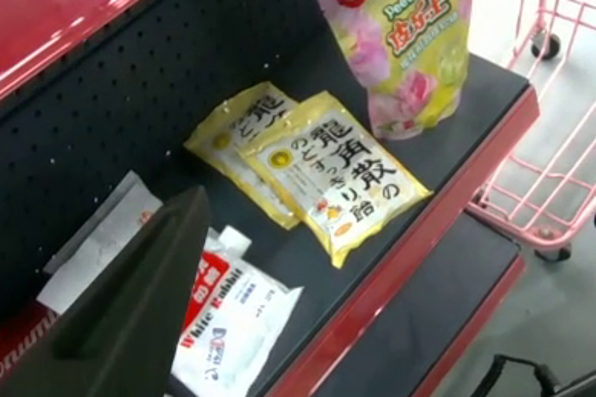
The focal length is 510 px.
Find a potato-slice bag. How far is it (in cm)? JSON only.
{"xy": [340, 181], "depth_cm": 53.4}
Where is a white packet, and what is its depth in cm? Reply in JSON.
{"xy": [244, 302], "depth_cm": 48.0}
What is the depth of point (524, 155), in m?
1.117
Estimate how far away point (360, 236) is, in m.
0.512
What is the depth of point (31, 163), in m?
0.476
